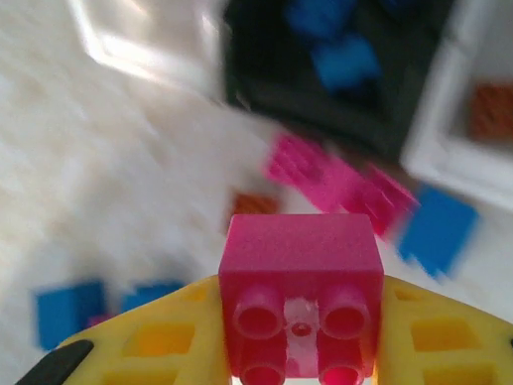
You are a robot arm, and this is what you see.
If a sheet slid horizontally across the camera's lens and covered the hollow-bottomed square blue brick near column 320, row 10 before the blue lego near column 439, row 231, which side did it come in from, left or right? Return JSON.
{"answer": "left"}
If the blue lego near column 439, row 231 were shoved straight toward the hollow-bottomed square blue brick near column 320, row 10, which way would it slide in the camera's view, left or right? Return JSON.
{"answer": "left"}
